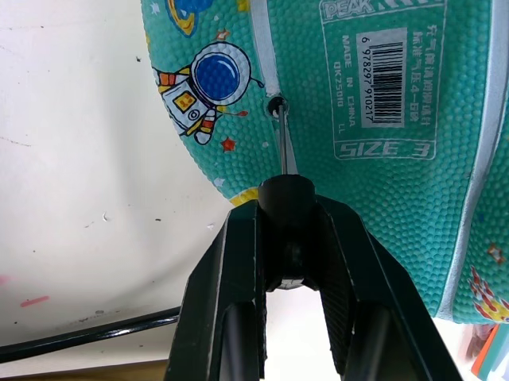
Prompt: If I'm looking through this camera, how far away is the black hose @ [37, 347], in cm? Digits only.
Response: 15.3

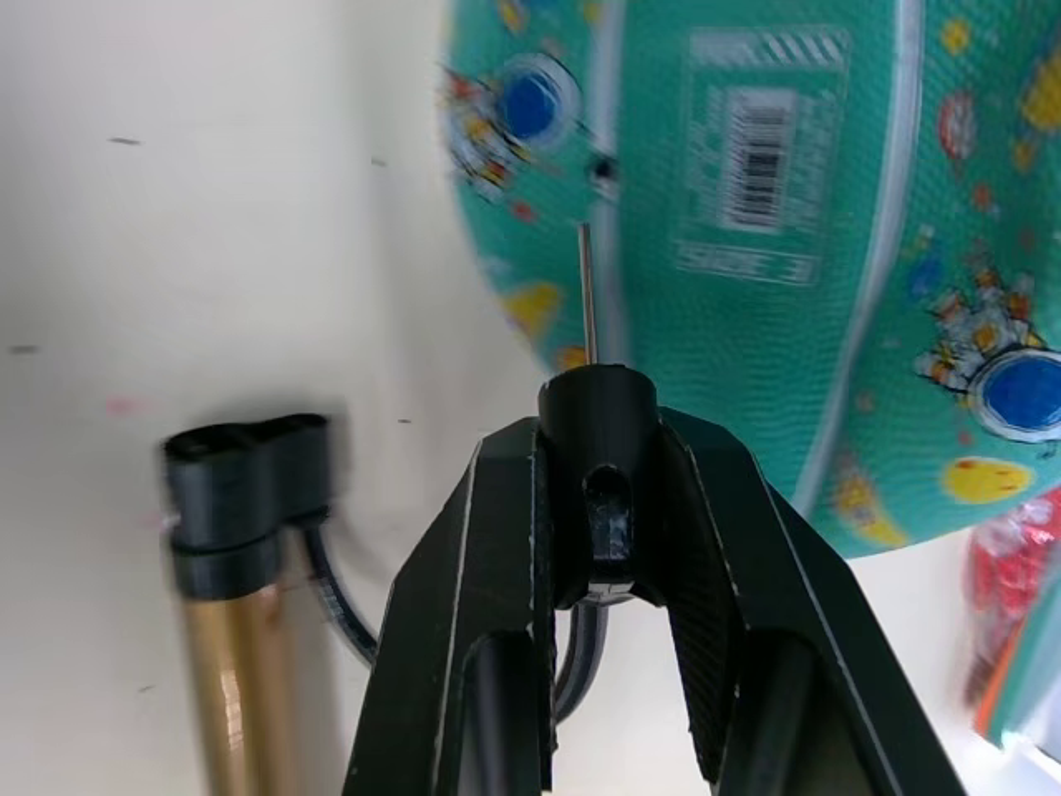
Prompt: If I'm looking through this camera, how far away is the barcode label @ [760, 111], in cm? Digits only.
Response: 12.5

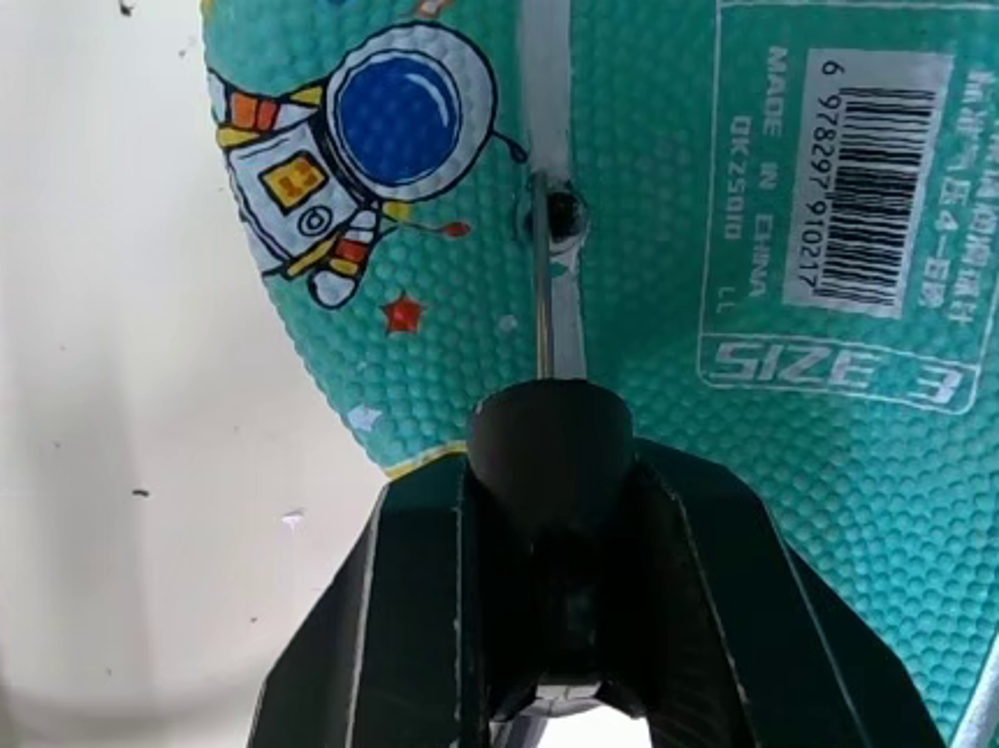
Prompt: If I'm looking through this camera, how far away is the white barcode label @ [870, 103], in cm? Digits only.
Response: 8.9

